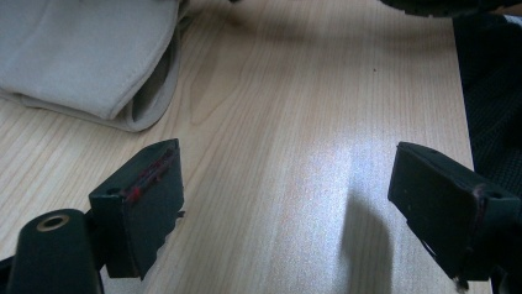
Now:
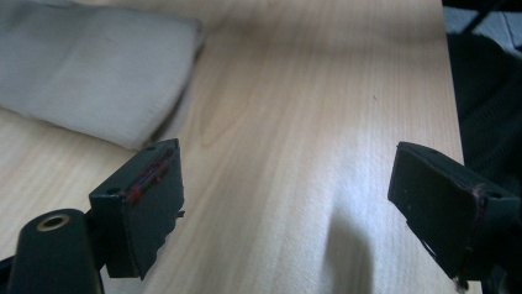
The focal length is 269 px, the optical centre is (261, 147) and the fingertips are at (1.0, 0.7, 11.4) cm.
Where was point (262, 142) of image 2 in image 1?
[255, 119]
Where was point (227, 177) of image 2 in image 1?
[219, 156]
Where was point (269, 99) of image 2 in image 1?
[262, 75]
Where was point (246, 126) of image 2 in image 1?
[238, 103]
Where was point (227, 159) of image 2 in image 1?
[219, 138]
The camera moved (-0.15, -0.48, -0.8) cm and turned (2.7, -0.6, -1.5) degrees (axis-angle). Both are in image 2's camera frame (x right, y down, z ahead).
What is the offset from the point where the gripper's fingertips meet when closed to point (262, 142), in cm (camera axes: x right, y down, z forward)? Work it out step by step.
In image 1: (255, 119)
Lens distortion: small
Without the rotation = (255, 119) rotated by (-2.7, 0.6, 1.5) degrees = (258, 132)
Disparity in y = 132 - 142 = -10 px
Pixels from centre = 132 - 147 = -15 px
Depth = (focal length * move down - pixels from centre * move ahead) / disparity = (269 * (-0.48) - (-15) * (-0.8)) / (-10) = (-129.12 - 12) / (-10) = -141.12 / (-10) = 14.1 cm
Right of the camera = (x - centre x) * depth / focal length = (262 - 261) * 14.1 / 269 = 0.1 cm
Down from the camera = (y - centre y) * depth / focal length = (142 - 147) * 14.1 / 269 = -0.3 cm
Offset = (right, down, depth) - fingertips = (0.1, -0.3, 14.1) - (1.0, 0.7, 11.4) = (-0.9, -1.0, 2.7) cm
Is that point where the fingertips would close? no
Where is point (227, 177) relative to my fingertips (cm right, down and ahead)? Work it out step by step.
In image 1: (219, 156)
Lens distortion: small
Without the rotation = (219, 156) rotated by (-2.7, 0.6, 1.5) degrees = (221, 168)
Disparity in y = 168 - 177 = -9 px, too small to triangulate
Estimated depth: about 12.7 cm
Right of the camera = (x - centre x) * depth / focal length = (227 - 261) * 12.7 / 269 = -1.6 cm
Down from the camera = (y - centre y) * depth / focal length = (177 - 147) * 12.7 / 269 = 1.4 cm
Offset = (right, down, depth) - fingertips = (-1.6, 1.4, 12.7) - (1.0, 0.7, 11.4) = (-2.6, 0.7, 1.3) cm
Is that point where the fingertips would close? maybe
